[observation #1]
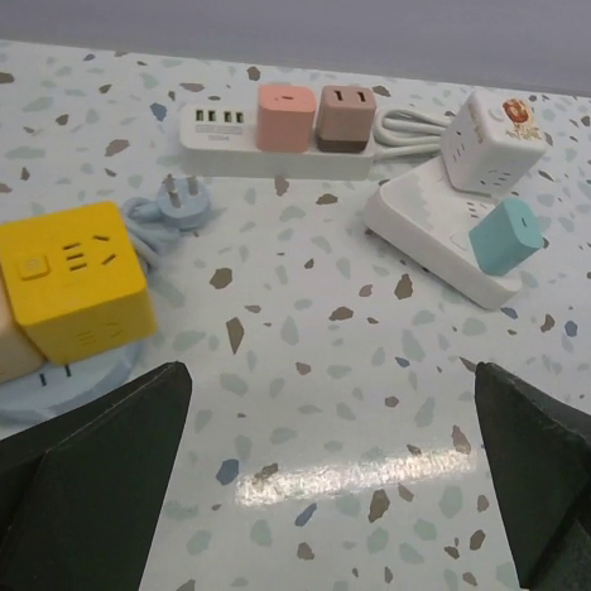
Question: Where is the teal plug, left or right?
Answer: right

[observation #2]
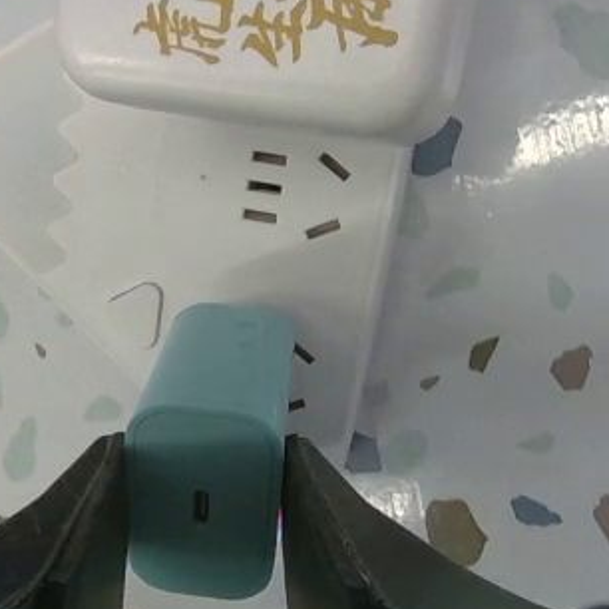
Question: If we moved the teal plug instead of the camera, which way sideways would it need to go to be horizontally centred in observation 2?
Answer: right

